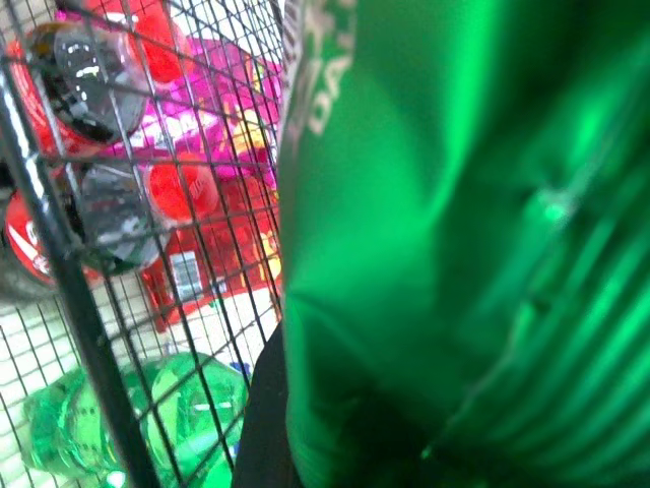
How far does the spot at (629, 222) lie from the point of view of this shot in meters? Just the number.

0.044

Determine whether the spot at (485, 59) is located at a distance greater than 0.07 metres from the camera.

no

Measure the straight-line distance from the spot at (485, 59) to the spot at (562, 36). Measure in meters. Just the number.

0.008

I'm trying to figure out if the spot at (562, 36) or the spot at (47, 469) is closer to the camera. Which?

spot at (562, 36)

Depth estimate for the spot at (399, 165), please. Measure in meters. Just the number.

0.051

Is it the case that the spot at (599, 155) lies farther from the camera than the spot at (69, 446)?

no

